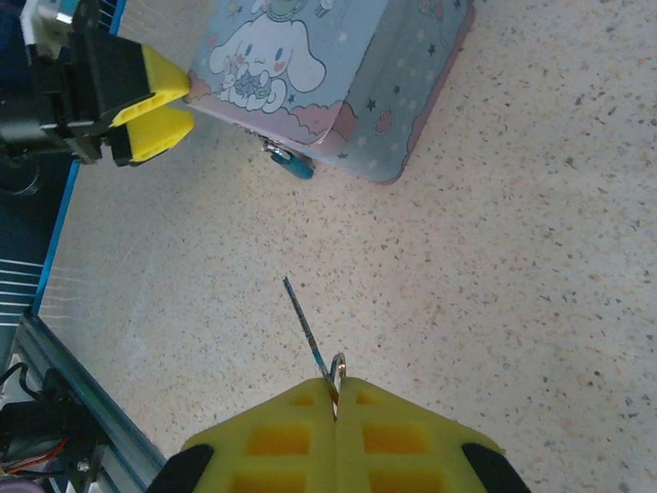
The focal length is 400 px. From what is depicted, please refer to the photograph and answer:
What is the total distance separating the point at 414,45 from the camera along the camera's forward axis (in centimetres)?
21.5

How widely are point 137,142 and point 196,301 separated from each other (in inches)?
5.94

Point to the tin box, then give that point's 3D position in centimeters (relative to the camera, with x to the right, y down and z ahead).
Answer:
(340, 83), at (0.5, -8.5, 20.3)

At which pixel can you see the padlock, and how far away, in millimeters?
(285, 161), 297 millimeters

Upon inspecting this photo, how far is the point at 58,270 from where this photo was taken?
636mm

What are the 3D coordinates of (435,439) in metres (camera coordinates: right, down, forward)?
(0.017, 0.030, 0.065)

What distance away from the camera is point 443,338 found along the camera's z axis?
0.220m

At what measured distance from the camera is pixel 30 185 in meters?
0.681

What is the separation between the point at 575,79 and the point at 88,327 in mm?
573

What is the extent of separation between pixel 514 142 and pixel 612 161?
0.047 metres

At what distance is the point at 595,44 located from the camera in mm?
198

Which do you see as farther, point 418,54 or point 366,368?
point 366,368

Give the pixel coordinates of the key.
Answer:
[308,335]

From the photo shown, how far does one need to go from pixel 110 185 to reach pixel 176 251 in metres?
0.229

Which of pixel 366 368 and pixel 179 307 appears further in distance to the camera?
pixel 179 307

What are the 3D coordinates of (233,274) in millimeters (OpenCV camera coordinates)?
(-83, 21, 347)

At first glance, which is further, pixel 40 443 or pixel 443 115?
pixel 40 443

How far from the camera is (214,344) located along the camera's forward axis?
1.134 ft

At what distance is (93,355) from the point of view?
0.494 m

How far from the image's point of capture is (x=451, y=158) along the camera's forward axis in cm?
23.7
